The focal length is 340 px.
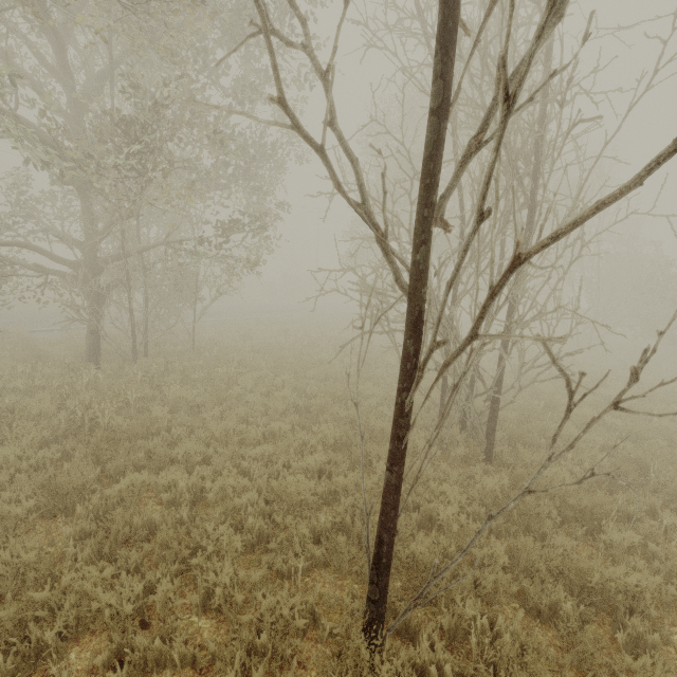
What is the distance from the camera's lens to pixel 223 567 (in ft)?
12.0

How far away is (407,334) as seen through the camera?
246 centimetres

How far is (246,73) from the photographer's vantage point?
1101 cm

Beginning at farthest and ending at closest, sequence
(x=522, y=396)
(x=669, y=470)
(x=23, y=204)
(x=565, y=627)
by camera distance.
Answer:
(x=23, y=204) > (x=522, y=396) > (x=669, y=470) > (x=565, y=627)

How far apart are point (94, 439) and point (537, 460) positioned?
7712mm

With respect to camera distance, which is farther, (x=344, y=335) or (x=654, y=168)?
(x=344, y=335)

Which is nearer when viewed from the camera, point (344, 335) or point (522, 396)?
point (522, 396)

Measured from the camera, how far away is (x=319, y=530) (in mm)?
4523

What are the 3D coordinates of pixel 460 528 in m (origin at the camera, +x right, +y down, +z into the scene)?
(1.83, 2.84, 5.06)

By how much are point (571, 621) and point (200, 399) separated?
7717 mm

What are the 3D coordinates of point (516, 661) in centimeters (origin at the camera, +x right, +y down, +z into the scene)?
(150, 272, 285)

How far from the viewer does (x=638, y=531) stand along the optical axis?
486 centimetres

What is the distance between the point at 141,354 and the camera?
12.4 metres

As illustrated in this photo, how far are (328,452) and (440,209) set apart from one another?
16.6 feet

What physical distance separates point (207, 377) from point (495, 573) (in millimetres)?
8197

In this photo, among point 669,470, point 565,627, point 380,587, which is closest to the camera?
point 380,587

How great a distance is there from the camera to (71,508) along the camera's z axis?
475 centimetres

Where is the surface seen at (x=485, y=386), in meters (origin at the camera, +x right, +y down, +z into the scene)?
(2.90, 0.95, 6.69)

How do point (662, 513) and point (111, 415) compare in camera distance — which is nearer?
point (662, 513)

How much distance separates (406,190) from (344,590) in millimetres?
6005

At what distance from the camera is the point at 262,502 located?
15.5 ft

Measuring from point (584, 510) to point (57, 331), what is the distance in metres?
19.6

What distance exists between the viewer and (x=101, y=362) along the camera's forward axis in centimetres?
983
